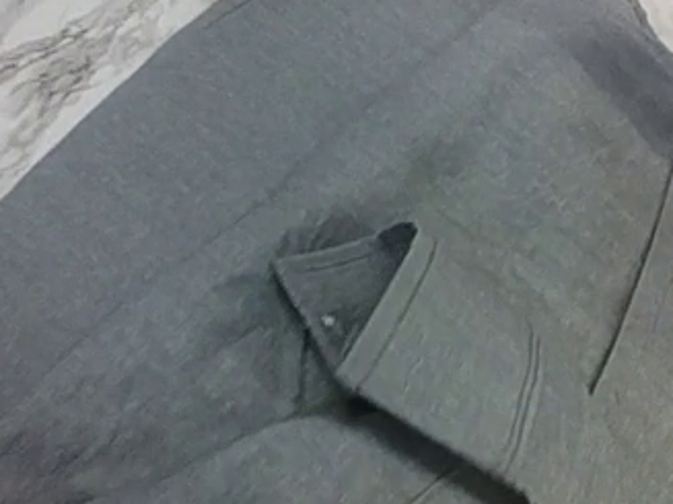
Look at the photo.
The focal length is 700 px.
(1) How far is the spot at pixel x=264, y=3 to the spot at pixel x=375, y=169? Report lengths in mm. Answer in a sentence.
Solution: The segment joining the spot at pixel x=264, y=3 and the spot at pixel x=375, y=169 has a length of 114 mm.
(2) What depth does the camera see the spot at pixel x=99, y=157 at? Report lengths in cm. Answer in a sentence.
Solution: Measured from the camera, the spot at pixel x=99, y=157 is 27.0 cm away.
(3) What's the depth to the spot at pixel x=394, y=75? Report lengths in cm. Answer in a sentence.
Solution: The camera sees the spot at pixel x=394, y=75 at a depth of 30.4 cm.
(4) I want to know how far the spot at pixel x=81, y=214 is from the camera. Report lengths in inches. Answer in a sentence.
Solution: The camera sees the spot at pixel x=81, y=214 at a depth of 10.2 in.
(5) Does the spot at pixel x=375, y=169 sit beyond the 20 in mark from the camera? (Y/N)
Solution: N
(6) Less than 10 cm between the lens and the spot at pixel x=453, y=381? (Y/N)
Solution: N
